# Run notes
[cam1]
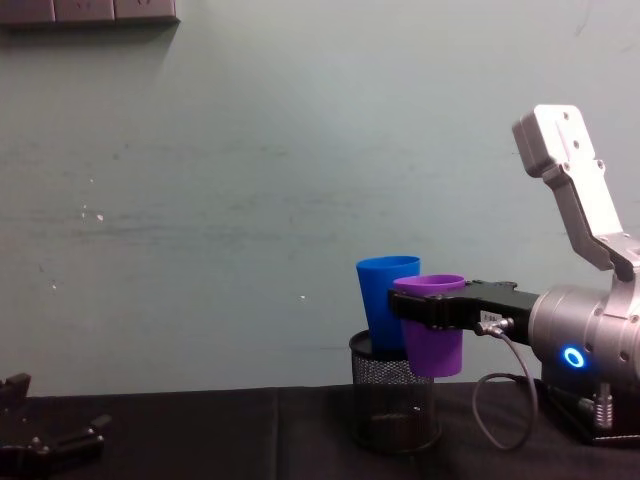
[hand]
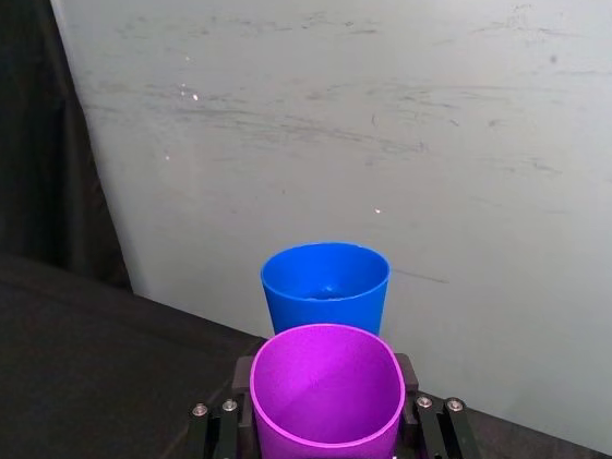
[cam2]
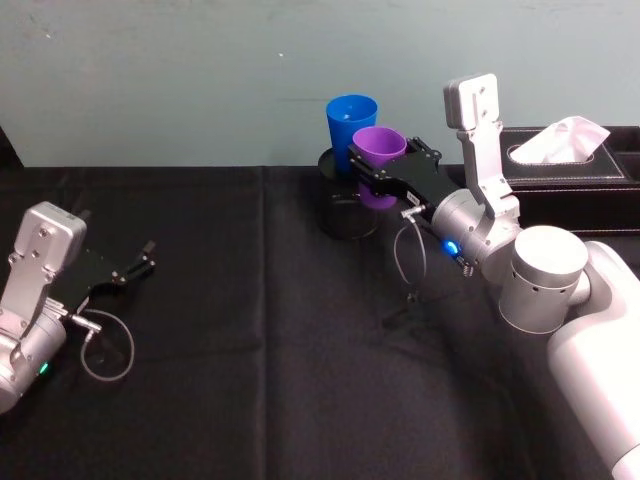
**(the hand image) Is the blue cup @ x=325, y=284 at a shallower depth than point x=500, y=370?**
Yes

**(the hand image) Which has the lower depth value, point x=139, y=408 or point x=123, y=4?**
Point x=139, y=408

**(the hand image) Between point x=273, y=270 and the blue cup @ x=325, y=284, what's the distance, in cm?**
3.5 centimetres

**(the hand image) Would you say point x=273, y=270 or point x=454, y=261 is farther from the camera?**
Point x=454, y=261

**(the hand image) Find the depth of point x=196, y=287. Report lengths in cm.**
89.2 centimetres

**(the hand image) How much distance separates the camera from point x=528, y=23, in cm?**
44.8 centimetres

